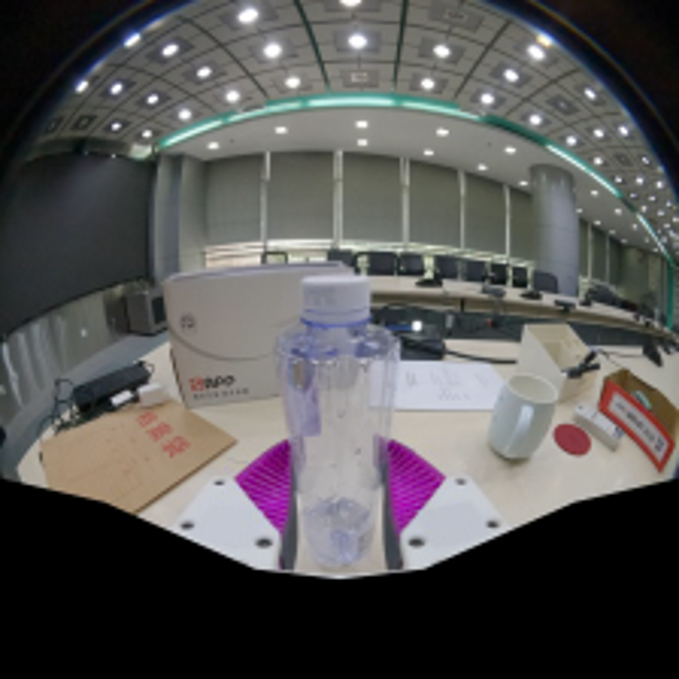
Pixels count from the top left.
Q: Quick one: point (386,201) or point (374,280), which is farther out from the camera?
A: point (386,201)
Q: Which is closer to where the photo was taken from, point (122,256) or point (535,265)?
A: point (122,256)
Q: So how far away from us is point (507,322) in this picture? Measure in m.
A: 1.89
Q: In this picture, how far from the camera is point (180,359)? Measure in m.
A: 0.36
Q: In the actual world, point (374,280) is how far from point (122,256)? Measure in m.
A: 3.44
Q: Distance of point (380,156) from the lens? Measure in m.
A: 4.27
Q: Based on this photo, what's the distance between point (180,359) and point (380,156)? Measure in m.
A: 5.42
